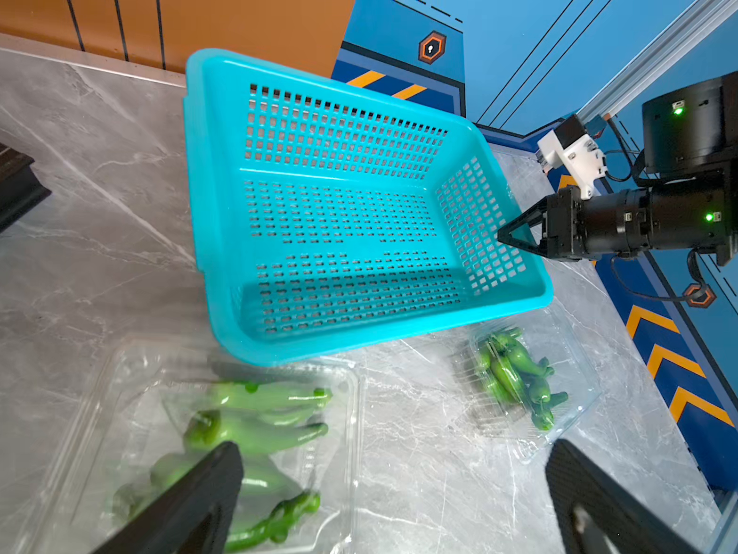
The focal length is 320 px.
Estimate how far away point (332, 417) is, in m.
0.294
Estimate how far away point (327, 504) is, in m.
0.264
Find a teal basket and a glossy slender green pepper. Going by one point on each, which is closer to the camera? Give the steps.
Teal basket: at (352, 201), depth ≈ 41.0 cm
Glossy slender green pepper: at (286, 393), depth ≈ 28.3 cm
Depths: 28.3 < 41.0
Answer: glossy slender green pepper
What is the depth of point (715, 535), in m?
0.495
